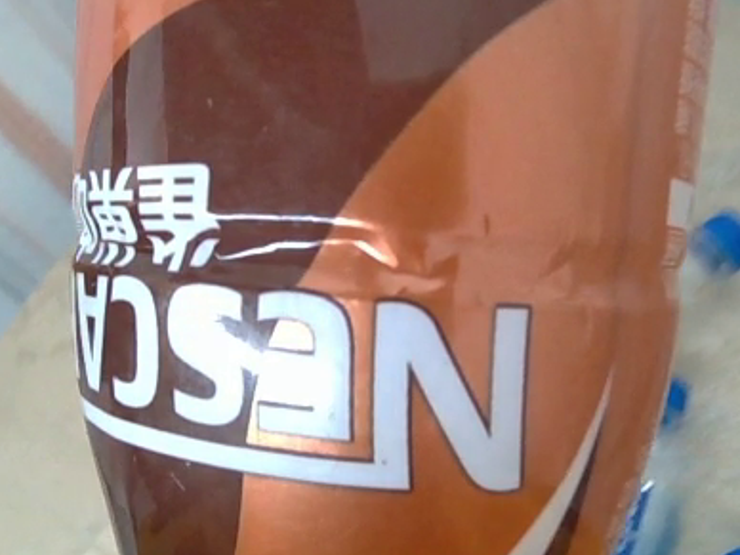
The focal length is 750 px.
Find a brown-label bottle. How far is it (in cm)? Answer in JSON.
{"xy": [391, 111], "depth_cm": 5.1}
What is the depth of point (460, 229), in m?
0.05
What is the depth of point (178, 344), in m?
0.06
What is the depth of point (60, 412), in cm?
56.4
